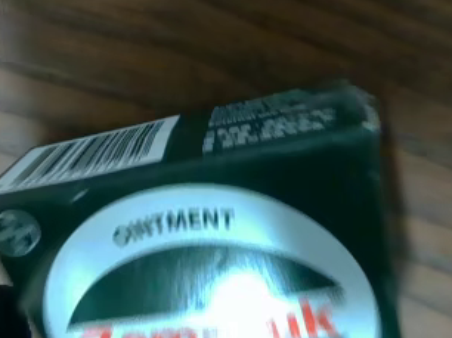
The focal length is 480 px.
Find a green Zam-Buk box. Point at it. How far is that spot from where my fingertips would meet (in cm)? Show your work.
Where the fingertips would meet: pixel (237, 309), depth ≈ 9.5 cm
Green Zam-Buk box: pixel (183, 228), depth ≈ 7.3 cm
Ahead = object depth - fingertip depth = 7.3 - 9.5 = -2.2 cm
Right of the fingertips ≈ -0.8 cm
Down from the fingertips ≈ -2.0 cm
Straight-line distance = √(ahead² + right² + down²) = √((-2.2)² + (-0.8)² + (-2.0)²) = 3.1 cm
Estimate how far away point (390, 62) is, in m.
0.088
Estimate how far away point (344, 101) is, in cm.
8.0
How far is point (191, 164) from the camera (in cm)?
7.1
